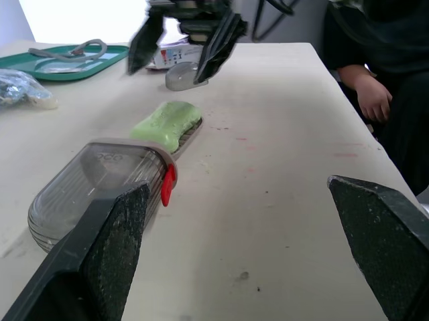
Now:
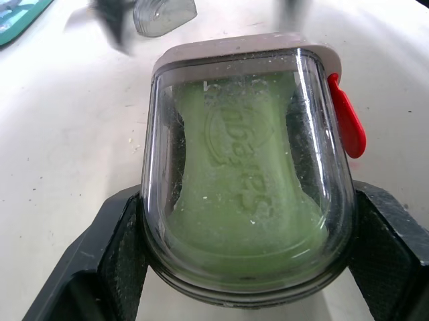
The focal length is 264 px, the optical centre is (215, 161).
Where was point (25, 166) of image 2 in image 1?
[71, 142]
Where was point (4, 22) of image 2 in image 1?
[85, 66]
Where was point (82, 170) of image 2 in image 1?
hidden
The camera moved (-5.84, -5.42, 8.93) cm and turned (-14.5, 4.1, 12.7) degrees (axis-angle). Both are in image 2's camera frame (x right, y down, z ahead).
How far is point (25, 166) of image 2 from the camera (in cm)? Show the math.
Match in image 1: (71, 142)
Lens distortion: small
With the camera's turn undone = (71, 142) rotated by (14.5, -4.1, -12.7) degrees = (31, 108)
Parallax in y = 108 - 166 = -58 px
Pixels from centre = 108 - 161 = -53 px
Depth = (focal length * move down - pixels from centre * move ahead) / parallax = (264 * (-5.42) - (-53) * 8.93) / (-58) = (-1430.88 - (-473.29)) / (-58) = -957.59 / (-58) = 16.5 cm
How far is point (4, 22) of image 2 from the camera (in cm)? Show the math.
Match in image 1: (85, 66)
Lens distortion: small
With the camera's turn undone = (85, 66) rotated by (14.5, -4.1, -12.7) degrees = (13, 16)
Parallax in x = 13 - 4 = 9 px, too small to triangulate
Depth ≈ 30.4 cm
